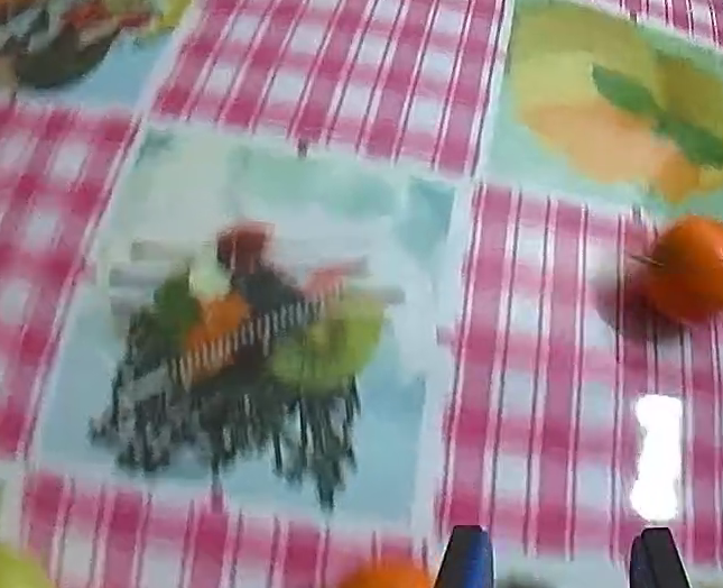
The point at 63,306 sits 0.209 m from the camera.
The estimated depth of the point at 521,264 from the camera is 0.226 m.
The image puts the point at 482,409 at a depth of 0.202 m.
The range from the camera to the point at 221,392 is 0.200 m.
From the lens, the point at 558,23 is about 0.280 m away.
